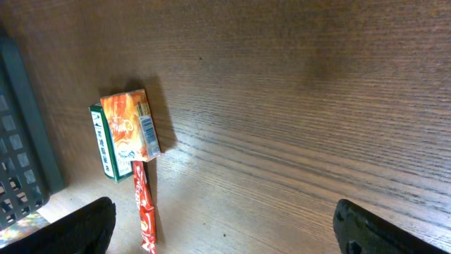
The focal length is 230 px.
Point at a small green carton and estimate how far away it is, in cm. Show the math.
Pixel: (118, 169)
Edge pixels: (91, 116), (123, 178)
Size in pixels = √((123 − 91)² + (178 − 116)²) = 70 px
Actual size ≈ 8.5 cm
Depth = focal length × actual size ÷ size in pixels = 230 × 8.5 ÷ 70 = 27.9 cm
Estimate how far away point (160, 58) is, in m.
0.216
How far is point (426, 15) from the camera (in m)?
0.108
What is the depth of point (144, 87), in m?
0.243
